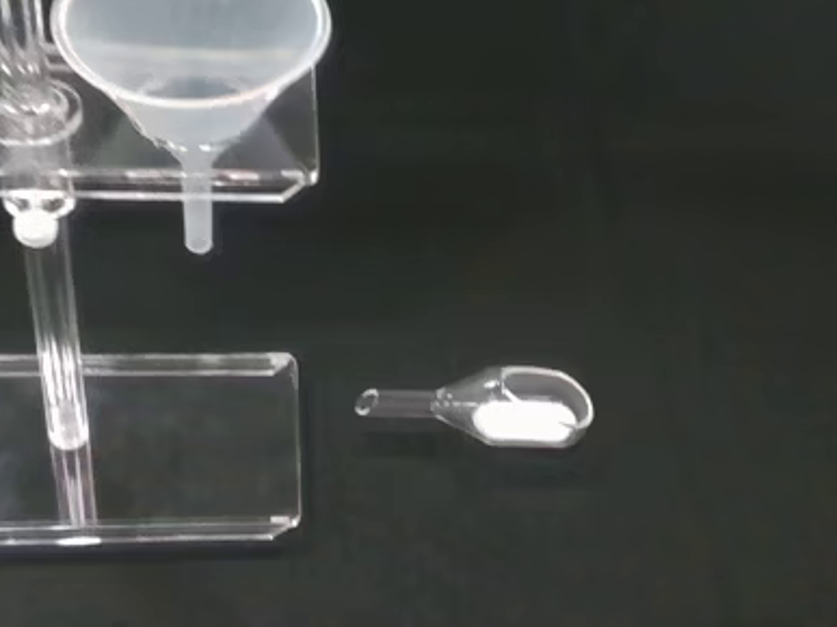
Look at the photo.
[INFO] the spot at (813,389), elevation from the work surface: 0.0 centimeters.
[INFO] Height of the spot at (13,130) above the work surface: 18.3 centimeters.
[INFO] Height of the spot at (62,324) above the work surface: 7.7 centimeters.
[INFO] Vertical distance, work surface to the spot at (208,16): 20.2 centimeters.
